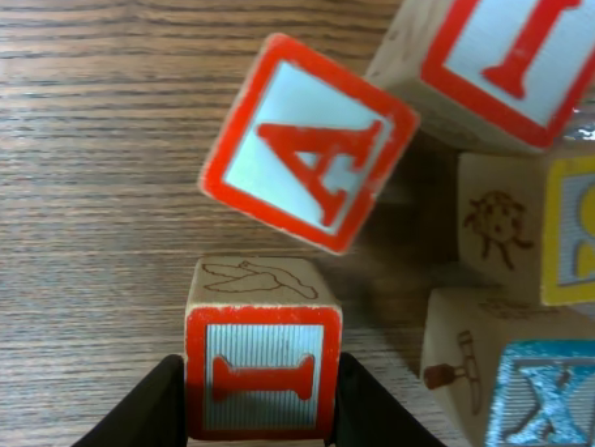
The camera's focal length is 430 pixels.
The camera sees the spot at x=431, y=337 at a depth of one hundred fifteen millimetres.
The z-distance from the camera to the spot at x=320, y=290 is eighty-nine millimetres.
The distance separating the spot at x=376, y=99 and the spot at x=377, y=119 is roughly three millimetres.
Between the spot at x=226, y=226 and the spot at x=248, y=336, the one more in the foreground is the spot at x=248, y=336.
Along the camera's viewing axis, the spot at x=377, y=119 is seventy-four millimetres out.
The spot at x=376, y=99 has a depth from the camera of seventy-three millimetres.
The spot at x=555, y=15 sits seventy-five millimetres from the camera.
